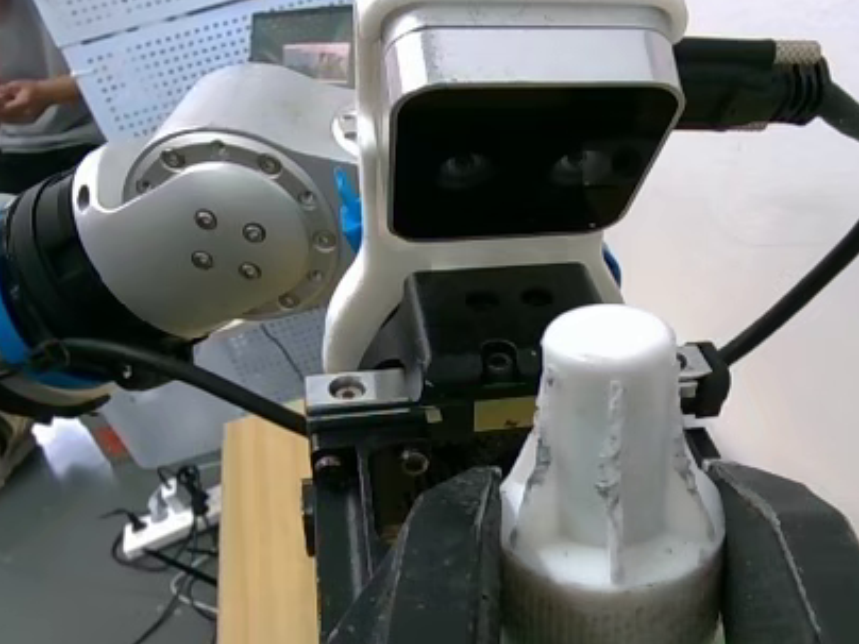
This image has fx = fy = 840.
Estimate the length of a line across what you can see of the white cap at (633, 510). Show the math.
True span ≈ 2.4 cm
Endpoints: (502, 510), (721, 510)
Span in pixels = 721 - 502 = 219 px
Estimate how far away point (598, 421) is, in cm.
8.0
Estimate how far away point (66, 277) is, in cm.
22.4
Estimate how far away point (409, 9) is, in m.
0.11
